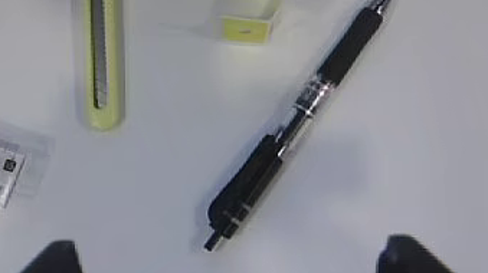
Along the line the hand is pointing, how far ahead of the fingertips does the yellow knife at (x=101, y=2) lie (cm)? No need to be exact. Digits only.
23

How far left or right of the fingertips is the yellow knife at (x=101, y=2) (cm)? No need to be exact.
left 5

